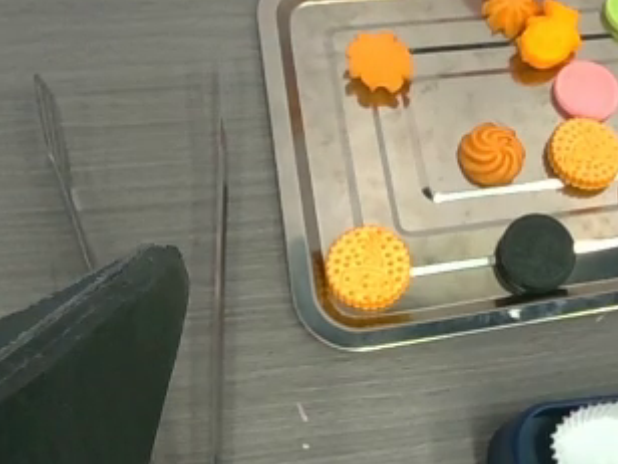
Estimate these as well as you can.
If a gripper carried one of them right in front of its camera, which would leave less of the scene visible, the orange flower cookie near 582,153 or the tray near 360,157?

the tray

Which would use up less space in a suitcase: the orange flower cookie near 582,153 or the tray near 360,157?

the orange flower cookie

